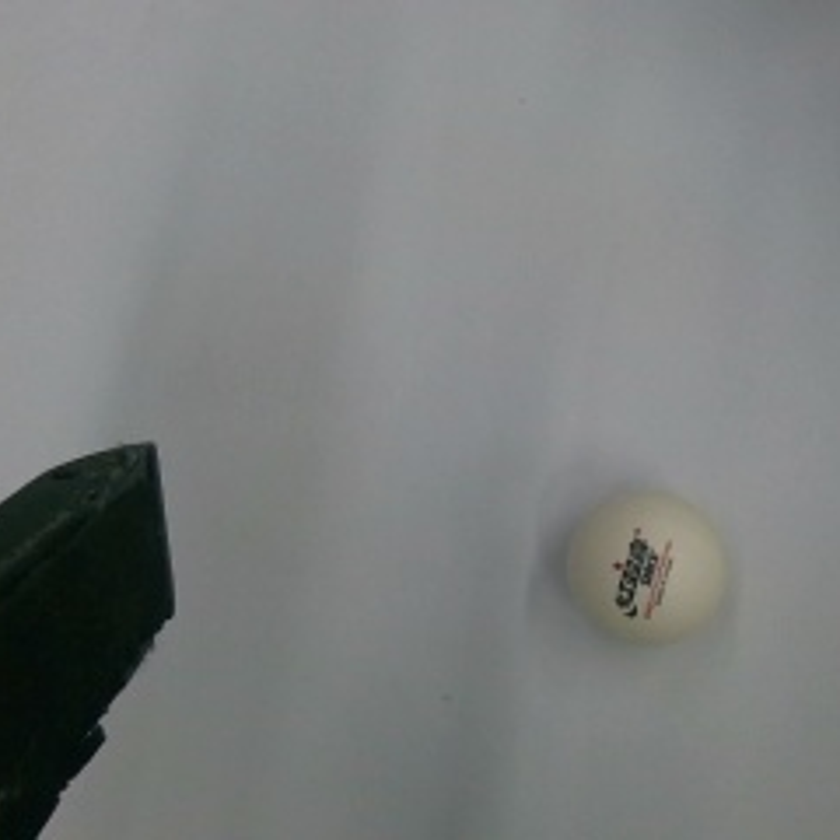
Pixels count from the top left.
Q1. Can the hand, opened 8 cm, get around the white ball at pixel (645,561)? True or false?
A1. True

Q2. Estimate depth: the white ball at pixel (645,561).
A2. 7.2 in

